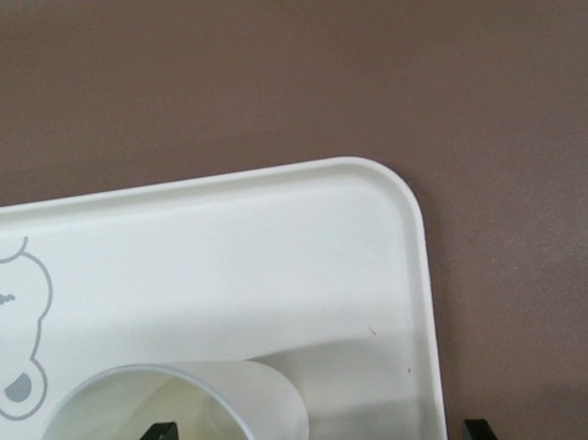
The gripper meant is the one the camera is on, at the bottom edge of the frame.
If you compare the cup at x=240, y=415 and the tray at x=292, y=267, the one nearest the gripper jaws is the cup.
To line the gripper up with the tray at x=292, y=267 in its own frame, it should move 1.6 cm left and 4.7 cm up.
